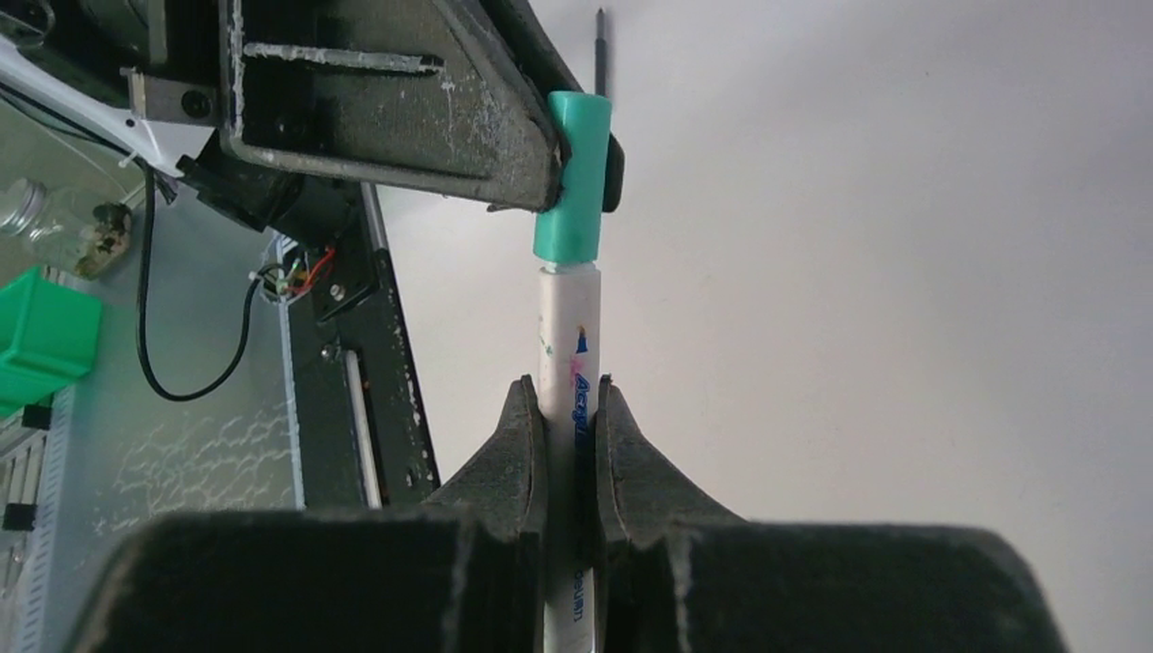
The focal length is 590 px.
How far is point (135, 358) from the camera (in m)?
0.656
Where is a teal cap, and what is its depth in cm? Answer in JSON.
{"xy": [566, 244], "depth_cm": 10.7}
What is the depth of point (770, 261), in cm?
36.3
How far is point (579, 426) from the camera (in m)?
0.111
